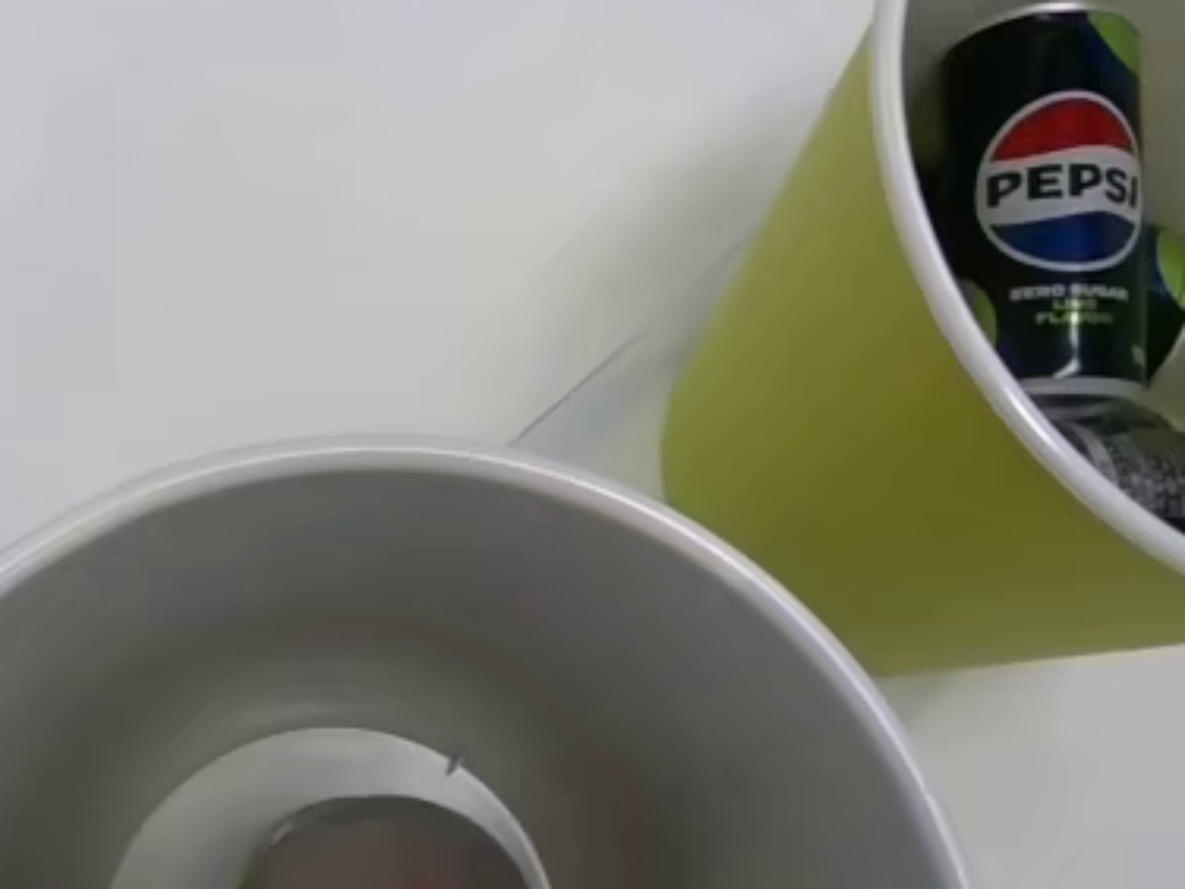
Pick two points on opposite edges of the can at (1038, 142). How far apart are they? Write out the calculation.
True size ~ 10.2 cm
Opposite edges: (1034, 8), (1046, 383)
Size in pixels = sqrt((1046 - 1034)**2 + (383 - 8)**2) = 375 px
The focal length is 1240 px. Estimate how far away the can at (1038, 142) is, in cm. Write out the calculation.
Distance from the camera = focal length * true size / size in pixels = 1240 * 10.2 / 375 = 33.7 cm
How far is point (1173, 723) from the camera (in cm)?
46.9
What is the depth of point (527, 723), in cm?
33.3
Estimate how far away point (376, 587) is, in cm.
26.9
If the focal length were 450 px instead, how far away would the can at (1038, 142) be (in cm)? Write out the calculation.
Distance from the camera = focal length * true size / size in pixels = 450 * 10.2 / 375 = 12.2 cm
